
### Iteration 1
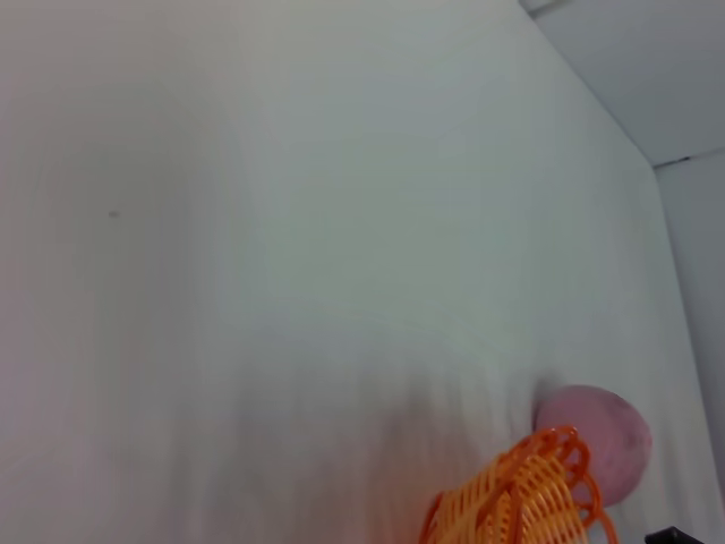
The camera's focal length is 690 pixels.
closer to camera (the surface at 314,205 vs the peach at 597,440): the surface at 314,205

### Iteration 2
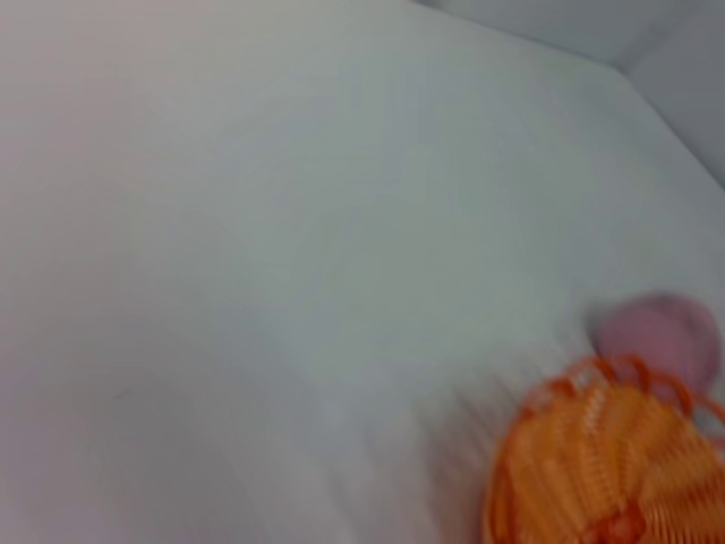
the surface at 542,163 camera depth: 489 millimetres

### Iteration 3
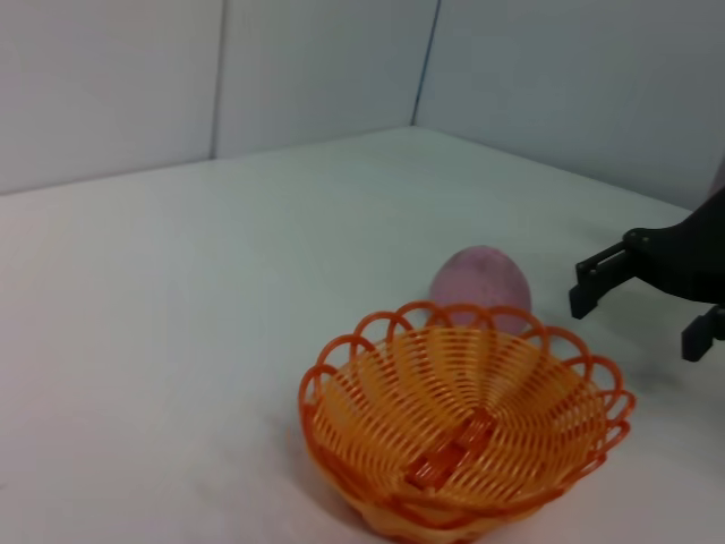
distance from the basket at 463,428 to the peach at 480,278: 111 millimetres
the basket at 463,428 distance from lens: 326 millimetres

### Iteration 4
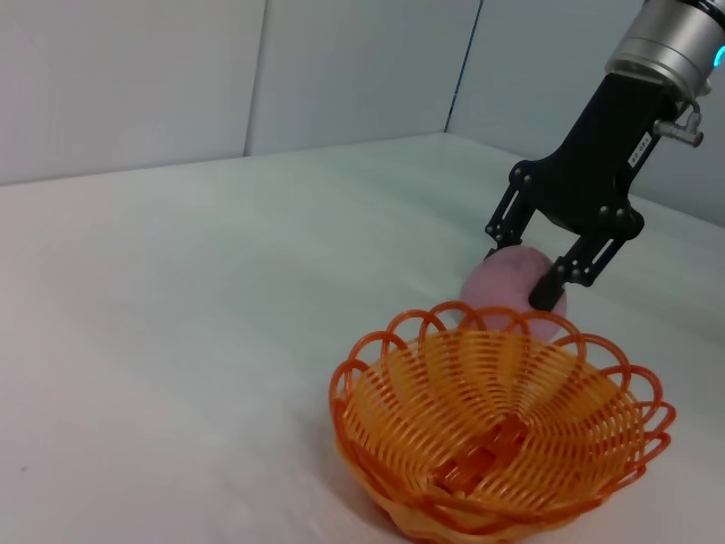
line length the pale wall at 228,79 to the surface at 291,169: 98 millimetres
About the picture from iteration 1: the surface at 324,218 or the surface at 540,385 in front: the surface at 324,218
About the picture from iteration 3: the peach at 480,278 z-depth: 409 millimetres

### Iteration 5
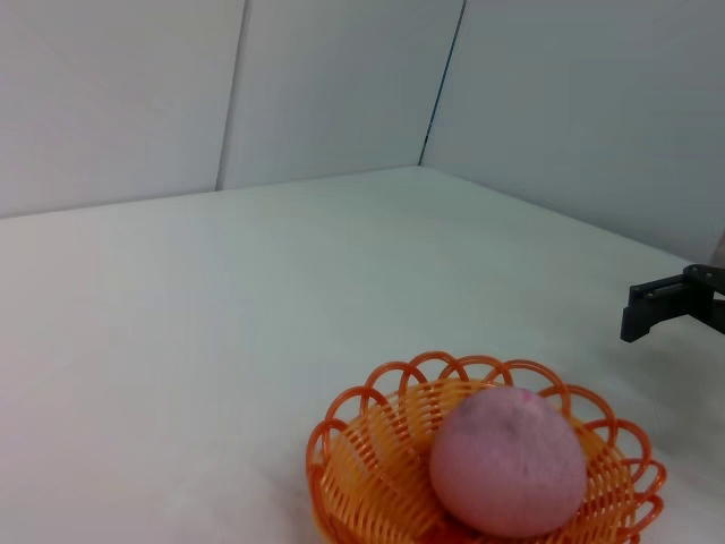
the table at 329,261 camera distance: 532 millimetres

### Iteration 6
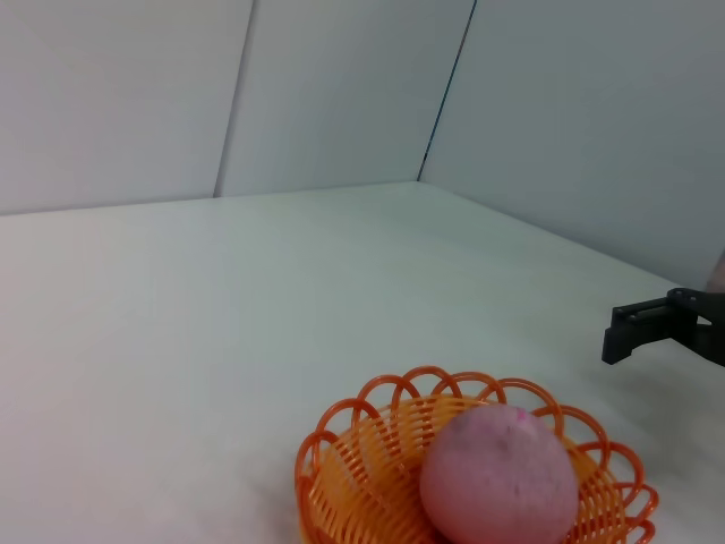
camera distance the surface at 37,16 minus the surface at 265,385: 74 millimetres
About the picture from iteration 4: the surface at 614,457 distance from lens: 285 millimetres
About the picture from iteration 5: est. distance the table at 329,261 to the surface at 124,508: 296 millimetres
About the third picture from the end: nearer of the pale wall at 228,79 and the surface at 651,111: the surface at 651,111
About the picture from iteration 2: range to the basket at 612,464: 288 millimetres
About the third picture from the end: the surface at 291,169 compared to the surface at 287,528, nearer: the surface at 287,528
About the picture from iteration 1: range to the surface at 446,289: 314 millimetres
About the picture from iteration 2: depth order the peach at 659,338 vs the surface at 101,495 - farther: the peach at 659,338
